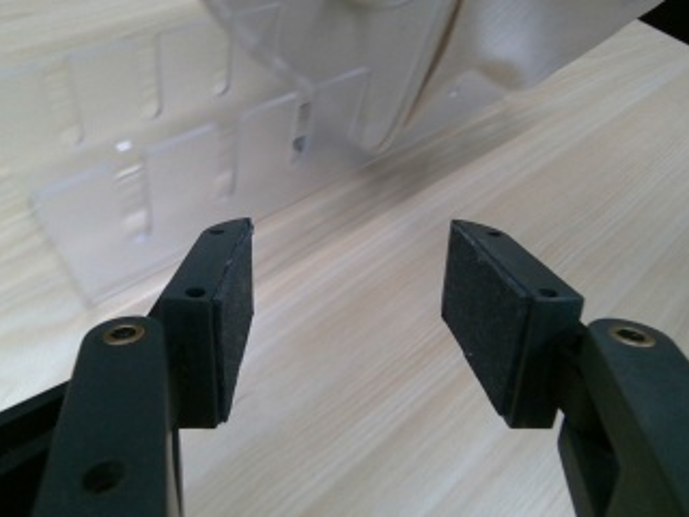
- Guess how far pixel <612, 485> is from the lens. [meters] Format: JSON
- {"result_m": 0.068}
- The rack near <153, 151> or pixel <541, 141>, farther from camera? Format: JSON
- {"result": "pixel <541, 141>"}
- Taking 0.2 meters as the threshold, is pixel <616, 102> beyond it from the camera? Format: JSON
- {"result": true}
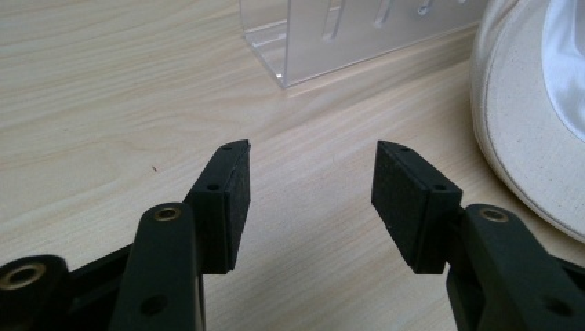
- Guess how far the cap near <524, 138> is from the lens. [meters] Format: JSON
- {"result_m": 0.161}
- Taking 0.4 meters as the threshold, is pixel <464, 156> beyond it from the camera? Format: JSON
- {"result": false}
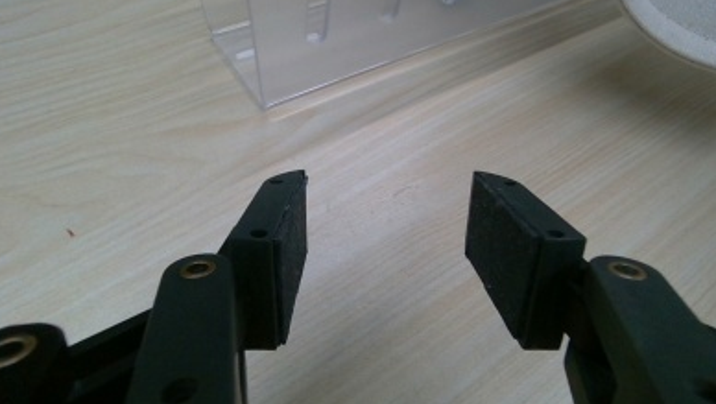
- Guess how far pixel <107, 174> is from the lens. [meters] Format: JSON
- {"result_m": 0.163}
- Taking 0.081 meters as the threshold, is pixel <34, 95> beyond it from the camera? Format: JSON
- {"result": true}
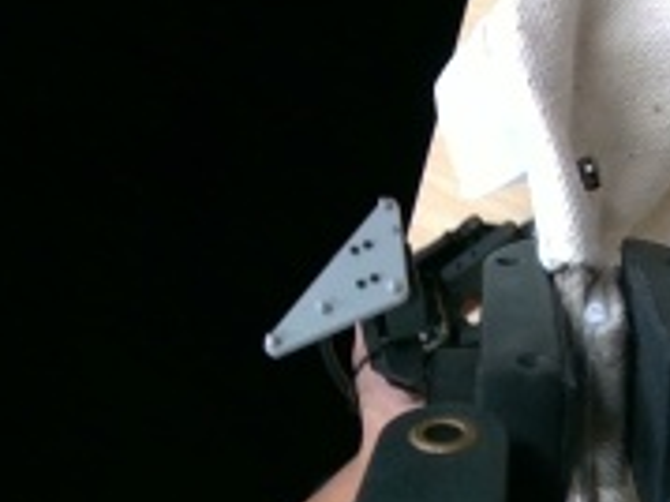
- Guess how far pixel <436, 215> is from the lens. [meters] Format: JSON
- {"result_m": 0.621}
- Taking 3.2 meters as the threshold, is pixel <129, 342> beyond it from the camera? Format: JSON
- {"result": false}
